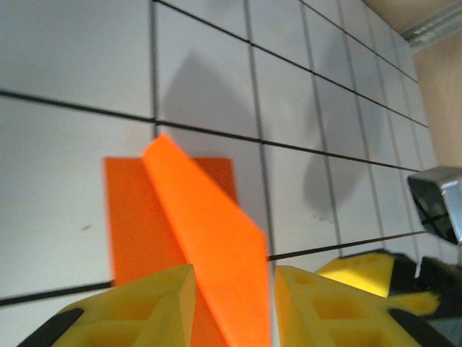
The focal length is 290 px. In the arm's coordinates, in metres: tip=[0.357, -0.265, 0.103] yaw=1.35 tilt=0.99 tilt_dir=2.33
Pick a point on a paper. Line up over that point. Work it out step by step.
Paper: pixel (206, 216)
Spot straight below the gripper: (129, 273)
Gap right in the image ≈ 0.037 m
Gap up in the image ≈ 0.034 m
Image right, in the arm's axes = (cos(yaw), sin(yaw)) = (cos(1.35), sin(1.35)) = (0.219, 0.976)
Image up, in the arm's axes = (-sin(yaw), cos(yaw)) = (-0.976, 0.219)
Move = gap right × image right + gap up × image up = 0.037 × (0.219, 0.976) + 0.034 × (-0.976, 0.219) = (-0.025, 0.044) m
Target = tip + move = (0.357, -0.265) + (-0.025, 0.044) = (0.332, -0.221) m
Distance to move = √((-0.025)² + 0.044²) = 0.051 m
Lined up to begin with (within 0.02 m)? 0.051 ≥ 0.02, so no
